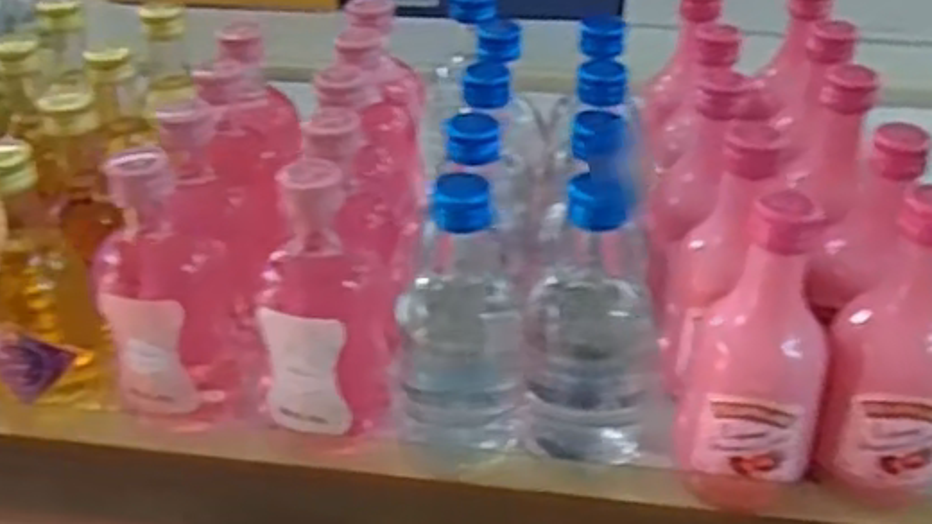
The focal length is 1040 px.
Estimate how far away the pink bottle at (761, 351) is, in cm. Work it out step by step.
Edges: (793, 189), (727, 509)
Actual size ≈ 9.6 cm
Size in the image = √((793 − 727)² + (509 − 189)²) = 327 px
Depth = focal length × actual size / size in the image = 1040 × 9.6 / 327 = 30.5 cm
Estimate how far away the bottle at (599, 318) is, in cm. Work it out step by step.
Edges: (591, 171), (590, 462)
Actual size ≈ 9.1 cm
Size in the image = √((591 − 590)² + (462 − 171)²) = 291 px
Depth = focal length × actual size / size in the image = 1040 × 9.1 / 291 = 32.5 cm
